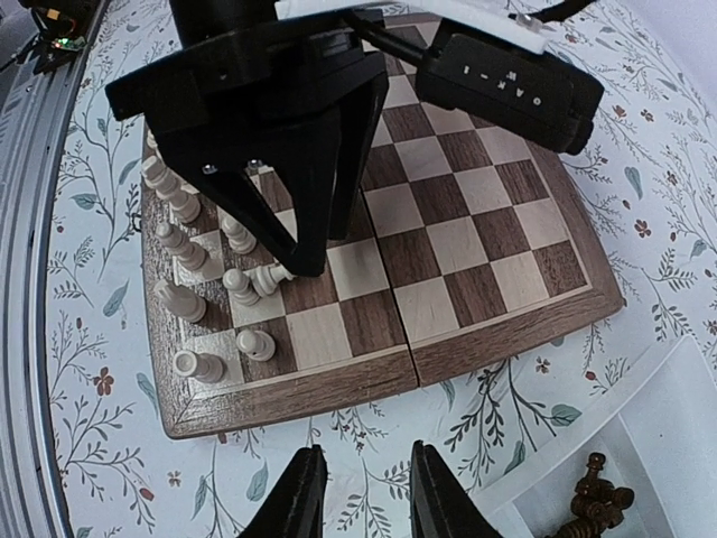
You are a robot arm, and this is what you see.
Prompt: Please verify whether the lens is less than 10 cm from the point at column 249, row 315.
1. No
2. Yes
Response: 1

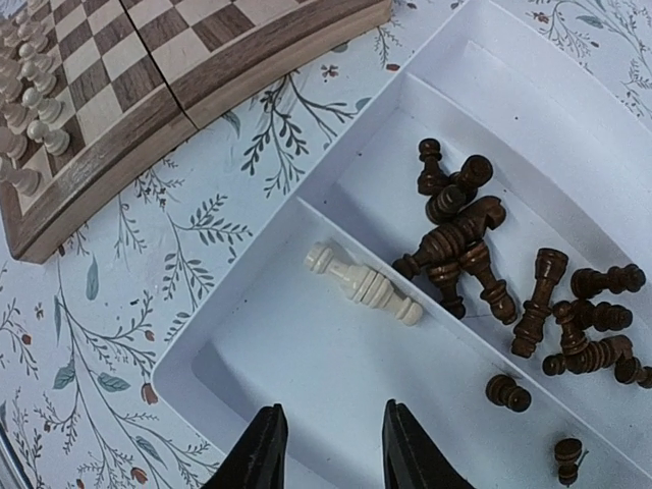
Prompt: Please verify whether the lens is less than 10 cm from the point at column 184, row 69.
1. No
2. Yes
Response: 1

